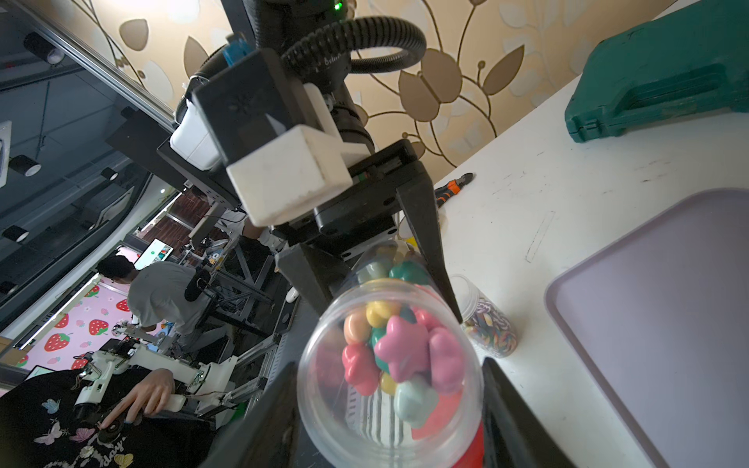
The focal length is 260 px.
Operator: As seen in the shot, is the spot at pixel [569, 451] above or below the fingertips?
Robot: The spot at pixel [569, 451] appears below the fingertips in the shot.
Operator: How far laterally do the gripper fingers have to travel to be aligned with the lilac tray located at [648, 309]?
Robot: Just about 0.271 meters to the right.
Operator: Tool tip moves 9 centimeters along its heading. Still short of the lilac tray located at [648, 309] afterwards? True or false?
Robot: true
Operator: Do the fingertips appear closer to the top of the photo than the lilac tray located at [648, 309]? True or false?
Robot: False.
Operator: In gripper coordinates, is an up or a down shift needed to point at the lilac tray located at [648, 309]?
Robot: You'd move down.
